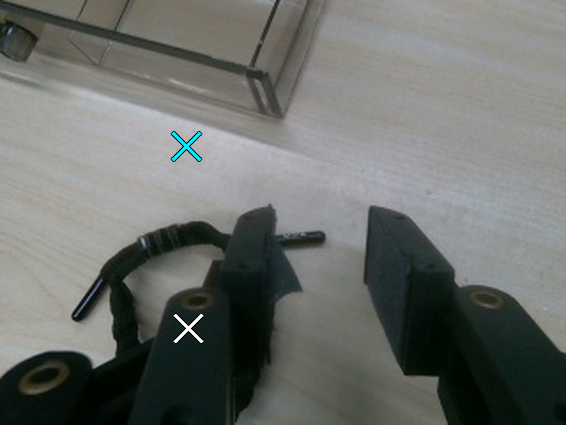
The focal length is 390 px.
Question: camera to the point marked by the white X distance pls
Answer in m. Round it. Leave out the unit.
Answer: 0.06

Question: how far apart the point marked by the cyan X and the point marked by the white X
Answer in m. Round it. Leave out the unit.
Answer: 0.09

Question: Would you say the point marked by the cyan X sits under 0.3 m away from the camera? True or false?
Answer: True

